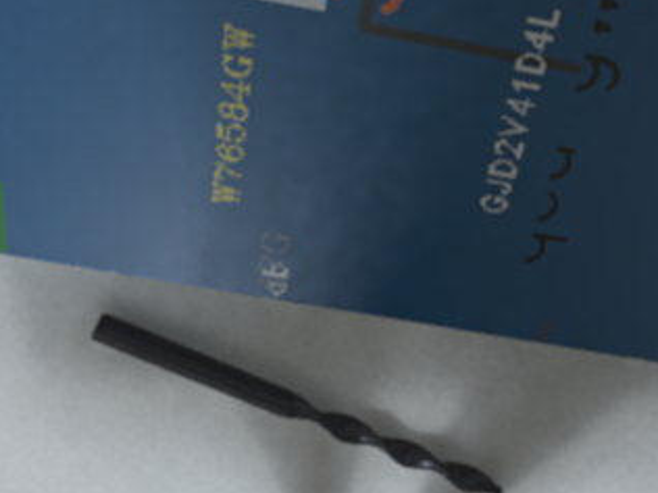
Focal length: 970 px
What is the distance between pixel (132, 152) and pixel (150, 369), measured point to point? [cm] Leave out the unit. 4.0
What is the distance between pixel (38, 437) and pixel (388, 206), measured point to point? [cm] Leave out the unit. 6.6
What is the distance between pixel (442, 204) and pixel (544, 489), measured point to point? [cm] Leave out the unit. 5.5
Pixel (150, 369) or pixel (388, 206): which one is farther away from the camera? pixel (150, 369)
